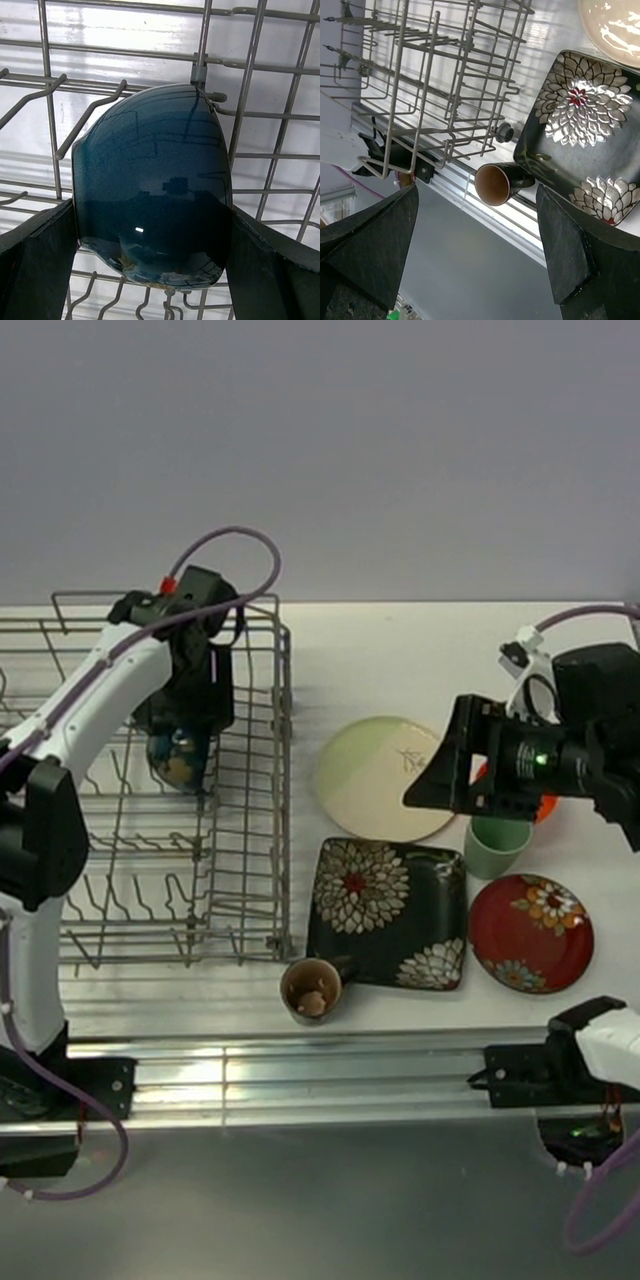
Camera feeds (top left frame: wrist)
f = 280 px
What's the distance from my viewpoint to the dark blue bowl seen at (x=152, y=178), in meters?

Around 0.120 m

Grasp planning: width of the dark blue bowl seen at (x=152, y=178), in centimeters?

Around 7.5 cm

